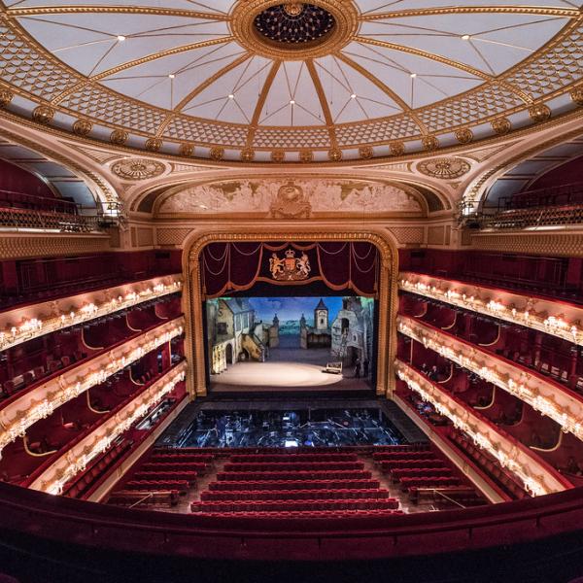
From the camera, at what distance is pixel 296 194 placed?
1355 centimetres

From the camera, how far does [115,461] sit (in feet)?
33.2

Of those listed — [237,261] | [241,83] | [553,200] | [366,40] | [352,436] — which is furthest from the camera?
[237,261]

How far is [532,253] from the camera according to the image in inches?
403

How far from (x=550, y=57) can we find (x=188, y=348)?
14250 mm

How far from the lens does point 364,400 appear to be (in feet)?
48.5

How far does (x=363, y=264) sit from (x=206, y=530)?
44.8ft

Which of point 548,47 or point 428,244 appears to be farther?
point 428,244

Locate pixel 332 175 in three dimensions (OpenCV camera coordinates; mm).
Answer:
(1385, -3895, 11672)

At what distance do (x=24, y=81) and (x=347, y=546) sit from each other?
339 inches

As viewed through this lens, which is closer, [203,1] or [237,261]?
[203,1]

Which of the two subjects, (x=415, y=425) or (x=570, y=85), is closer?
(x=570, y=85)

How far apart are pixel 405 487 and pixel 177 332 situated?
9782 millimetres

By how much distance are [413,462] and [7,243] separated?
41.6 feet

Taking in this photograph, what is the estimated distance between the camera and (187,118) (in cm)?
859

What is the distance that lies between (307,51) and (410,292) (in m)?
9.85

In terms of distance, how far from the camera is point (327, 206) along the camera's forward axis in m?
13.8

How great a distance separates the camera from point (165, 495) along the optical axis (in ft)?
27.7

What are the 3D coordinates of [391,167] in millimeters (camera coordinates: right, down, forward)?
(3108, -3866, 10859)

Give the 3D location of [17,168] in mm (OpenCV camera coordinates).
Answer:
(-8125, -3651, 10336)

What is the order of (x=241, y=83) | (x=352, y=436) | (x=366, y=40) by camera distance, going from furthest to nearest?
(x=352, y=436)
(x=241, y=83)
(x=366, y=40)

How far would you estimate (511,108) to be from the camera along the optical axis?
7500 millimetres

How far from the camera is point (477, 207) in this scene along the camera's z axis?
39.3ft
